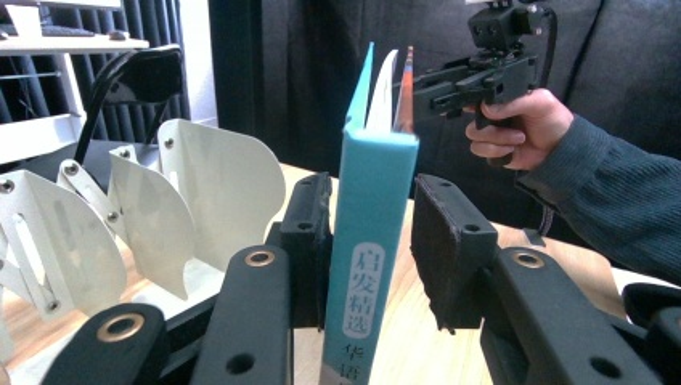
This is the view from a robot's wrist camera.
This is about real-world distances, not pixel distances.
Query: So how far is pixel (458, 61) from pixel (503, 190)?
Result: 1.010m.
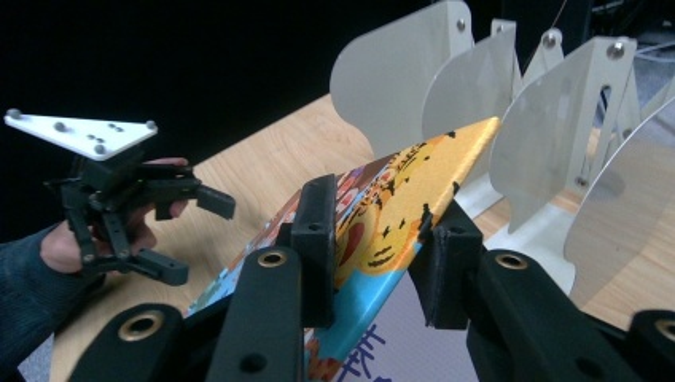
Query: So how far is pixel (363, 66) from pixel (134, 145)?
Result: 0.201m.
